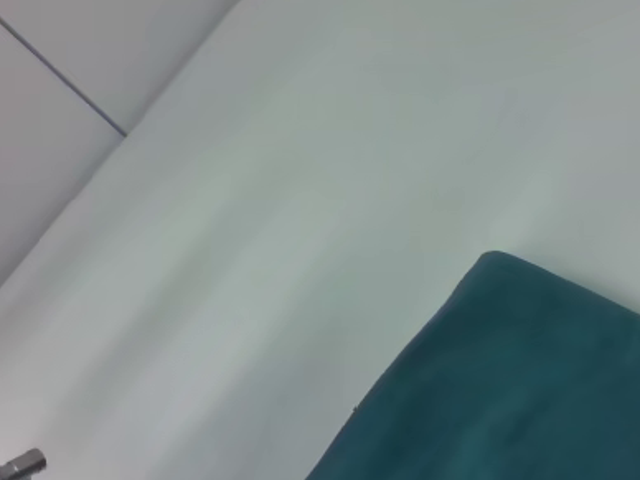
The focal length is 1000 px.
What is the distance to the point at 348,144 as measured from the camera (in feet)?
1.915

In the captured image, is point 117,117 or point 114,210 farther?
point 117,117

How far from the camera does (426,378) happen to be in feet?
1.278

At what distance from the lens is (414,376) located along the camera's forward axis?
1.298 ft

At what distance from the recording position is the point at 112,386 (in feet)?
1.930

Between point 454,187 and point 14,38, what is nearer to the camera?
point 454,187

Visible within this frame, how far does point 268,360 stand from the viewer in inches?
19.25

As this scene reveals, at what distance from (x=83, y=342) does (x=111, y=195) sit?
19.0 cm

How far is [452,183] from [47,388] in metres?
0.319

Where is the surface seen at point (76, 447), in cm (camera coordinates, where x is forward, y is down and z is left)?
(56.8, 11.7, 13.7)

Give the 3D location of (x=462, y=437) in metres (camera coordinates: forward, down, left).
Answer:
(0.351, 0.070, -0.051)

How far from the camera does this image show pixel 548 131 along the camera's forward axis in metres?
0.455

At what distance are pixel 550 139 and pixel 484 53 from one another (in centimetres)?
11.0

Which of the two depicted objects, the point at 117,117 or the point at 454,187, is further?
the point at 117,117

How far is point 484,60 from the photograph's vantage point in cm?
54.0

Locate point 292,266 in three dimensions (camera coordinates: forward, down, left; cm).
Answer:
(53.5, 1.4, 1.5)

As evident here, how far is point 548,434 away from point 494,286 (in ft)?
0.289

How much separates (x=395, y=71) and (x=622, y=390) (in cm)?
32.3

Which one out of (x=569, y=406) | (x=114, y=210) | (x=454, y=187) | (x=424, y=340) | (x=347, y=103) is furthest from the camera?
(x=114, y=210)

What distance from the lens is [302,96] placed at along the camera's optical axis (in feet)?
2.230

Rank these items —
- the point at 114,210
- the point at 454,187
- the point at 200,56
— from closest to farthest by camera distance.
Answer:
1. the point at 454,187
2. the point at 114,210
3. the point at 200,56

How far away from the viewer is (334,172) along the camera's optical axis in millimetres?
573

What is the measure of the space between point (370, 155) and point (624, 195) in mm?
192
